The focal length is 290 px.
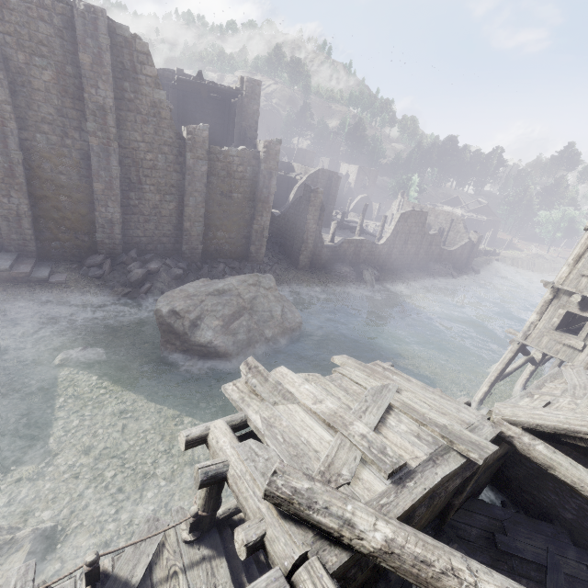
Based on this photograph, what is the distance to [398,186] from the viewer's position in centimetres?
6912

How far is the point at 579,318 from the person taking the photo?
51.5 feet

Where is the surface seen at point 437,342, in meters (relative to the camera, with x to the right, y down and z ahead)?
(10.87, 3.65, 22.23)

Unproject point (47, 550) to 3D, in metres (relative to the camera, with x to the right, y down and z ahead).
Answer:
(-5.85, 6.09, 6.97)

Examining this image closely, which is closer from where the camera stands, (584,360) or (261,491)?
(261,491)

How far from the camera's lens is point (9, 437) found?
30.2 ft

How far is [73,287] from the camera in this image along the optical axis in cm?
1655

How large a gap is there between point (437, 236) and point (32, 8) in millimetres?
38097

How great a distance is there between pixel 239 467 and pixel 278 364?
38.5 ft

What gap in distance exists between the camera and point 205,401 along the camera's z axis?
12.2 metres

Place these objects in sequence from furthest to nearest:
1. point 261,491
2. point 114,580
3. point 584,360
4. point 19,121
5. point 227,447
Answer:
point 19,121, point 584,360, point 114,580, point 227,447, point 261,491

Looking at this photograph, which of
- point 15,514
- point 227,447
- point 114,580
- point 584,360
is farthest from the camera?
point 584,360

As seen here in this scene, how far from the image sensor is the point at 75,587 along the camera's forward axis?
15.5 ft

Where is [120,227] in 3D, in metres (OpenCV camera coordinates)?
(-10.80, -4.15, 18.33)

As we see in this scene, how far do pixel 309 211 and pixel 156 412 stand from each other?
61.5ft

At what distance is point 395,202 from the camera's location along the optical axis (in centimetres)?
5206

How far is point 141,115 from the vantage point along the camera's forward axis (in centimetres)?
1670

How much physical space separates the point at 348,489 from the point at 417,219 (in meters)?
33.6

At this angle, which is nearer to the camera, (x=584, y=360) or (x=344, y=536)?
(x=344, y=536)

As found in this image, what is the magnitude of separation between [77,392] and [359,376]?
35.8 ft

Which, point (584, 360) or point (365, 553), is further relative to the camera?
point (584, 360)

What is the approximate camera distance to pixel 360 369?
7.07m

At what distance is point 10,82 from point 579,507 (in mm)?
27584
